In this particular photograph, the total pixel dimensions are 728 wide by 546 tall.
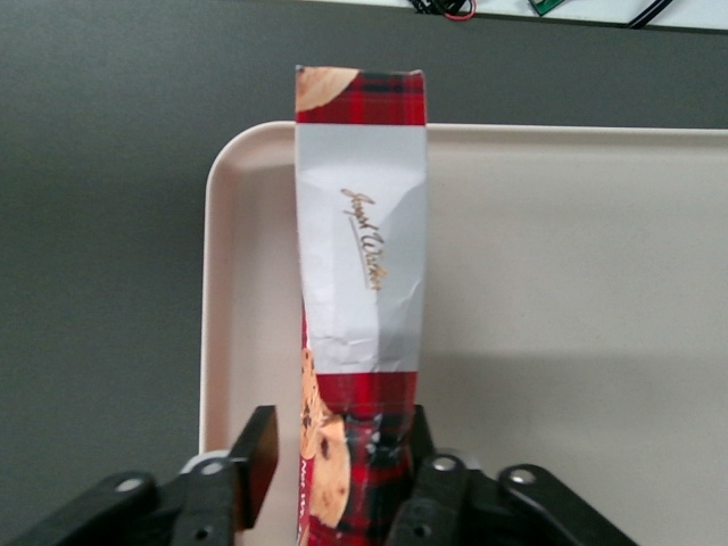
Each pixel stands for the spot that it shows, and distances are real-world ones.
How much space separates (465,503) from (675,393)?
179mm

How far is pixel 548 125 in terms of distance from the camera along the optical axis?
0.788 ft

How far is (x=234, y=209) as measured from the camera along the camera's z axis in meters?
0.21

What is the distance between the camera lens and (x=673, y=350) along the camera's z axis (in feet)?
0.74

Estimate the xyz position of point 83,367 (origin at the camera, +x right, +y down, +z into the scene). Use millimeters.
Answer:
(-129, 41, 199)

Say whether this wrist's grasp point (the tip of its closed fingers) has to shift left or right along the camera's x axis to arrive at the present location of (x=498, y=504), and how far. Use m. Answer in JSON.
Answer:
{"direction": "right", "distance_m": 0.043}

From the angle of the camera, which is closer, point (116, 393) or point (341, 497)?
point (341, 497)

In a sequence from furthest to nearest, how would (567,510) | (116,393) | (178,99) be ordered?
(178,99) → (116,393) → (567,510)

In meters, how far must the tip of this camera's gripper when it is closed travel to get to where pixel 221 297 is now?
0.08

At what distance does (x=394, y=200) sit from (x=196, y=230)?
136 millimetres

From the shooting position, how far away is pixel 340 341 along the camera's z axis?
0.11 meters

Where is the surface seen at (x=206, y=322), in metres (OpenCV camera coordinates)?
(-0.071, 0.019, 0.196)

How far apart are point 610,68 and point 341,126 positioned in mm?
214

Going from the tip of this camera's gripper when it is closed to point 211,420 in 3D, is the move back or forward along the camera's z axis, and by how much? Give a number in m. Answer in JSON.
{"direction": "forward", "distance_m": 0.032}

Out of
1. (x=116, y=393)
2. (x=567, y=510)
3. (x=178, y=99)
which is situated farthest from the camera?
(x=178, y=99)

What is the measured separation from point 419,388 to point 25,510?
0.18m

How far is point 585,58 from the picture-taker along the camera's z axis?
247 mm

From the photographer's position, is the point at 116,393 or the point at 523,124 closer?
the point at 116,393

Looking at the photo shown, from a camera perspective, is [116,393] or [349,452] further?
[116,393]

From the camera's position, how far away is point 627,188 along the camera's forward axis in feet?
0.77

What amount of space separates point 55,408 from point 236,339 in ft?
0.28

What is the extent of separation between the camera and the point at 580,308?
22.4 centimetres

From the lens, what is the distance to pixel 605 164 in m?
0.24

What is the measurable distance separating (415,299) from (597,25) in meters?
0.25

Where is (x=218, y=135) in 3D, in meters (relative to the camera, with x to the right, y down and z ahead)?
(-0.075, -0.072, 0.221)

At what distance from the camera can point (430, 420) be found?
0.21 meters

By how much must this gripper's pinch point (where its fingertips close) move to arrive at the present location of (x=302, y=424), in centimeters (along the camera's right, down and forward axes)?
(-0.7, -1.0, -3.4)
